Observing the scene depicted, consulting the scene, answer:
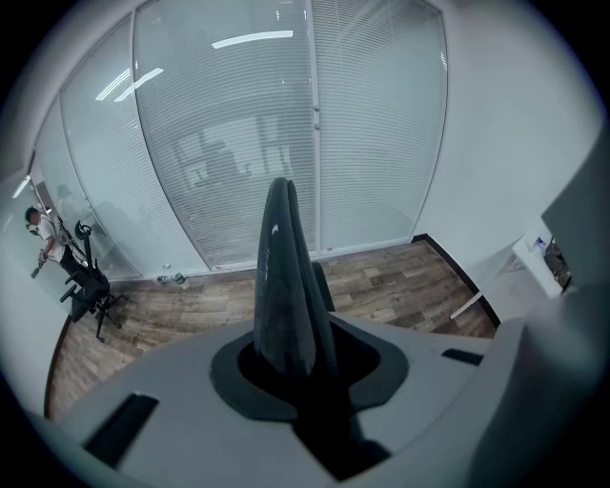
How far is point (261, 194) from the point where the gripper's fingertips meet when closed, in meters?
0.992

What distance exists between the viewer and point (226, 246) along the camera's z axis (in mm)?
1184

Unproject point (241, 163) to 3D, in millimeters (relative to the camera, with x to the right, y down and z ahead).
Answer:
(-404, -508, 793)

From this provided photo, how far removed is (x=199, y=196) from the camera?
2.809 ft

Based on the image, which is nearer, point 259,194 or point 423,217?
point 259,194

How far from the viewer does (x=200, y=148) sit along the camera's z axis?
66.4 centimetres

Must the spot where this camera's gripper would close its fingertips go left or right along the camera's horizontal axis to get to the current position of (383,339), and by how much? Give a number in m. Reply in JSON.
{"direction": "right", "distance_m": 0.035}

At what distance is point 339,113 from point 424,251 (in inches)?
66.47

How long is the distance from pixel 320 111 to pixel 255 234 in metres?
1.001

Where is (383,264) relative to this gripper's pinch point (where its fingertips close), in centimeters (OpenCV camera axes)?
(77.6, 15.3, 123.9)

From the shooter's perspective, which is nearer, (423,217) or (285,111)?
(285,111)

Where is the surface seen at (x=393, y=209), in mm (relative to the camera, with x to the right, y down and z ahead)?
(819, -329, 1218)

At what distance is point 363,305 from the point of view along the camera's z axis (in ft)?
3.447

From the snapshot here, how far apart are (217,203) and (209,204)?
0.220 feet

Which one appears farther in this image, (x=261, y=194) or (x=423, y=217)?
(x=423, y=217)

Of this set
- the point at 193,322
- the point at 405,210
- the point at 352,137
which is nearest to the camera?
the point at 352,137

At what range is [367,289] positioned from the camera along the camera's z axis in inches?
45.48

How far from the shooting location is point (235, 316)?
1.035 metres

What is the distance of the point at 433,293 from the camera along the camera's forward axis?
1.062 metres

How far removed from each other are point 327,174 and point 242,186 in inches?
23.10

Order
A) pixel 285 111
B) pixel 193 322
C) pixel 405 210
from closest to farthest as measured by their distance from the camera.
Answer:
pixel 285 111
pixel 193 322
pixel 405 210

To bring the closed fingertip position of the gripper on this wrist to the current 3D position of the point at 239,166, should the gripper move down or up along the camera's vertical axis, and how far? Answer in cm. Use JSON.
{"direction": "up", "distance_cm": 54.7}

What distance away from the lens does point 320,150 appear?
2.720 ft

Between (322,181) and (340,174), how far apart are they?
0.140m

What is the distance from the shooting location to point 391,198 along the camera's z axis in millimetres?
1141

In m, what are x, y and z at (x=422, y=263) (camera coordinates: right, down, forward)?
(1.280, 0.214, 1.325)

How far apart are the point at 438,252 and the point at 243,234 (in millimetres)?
2175
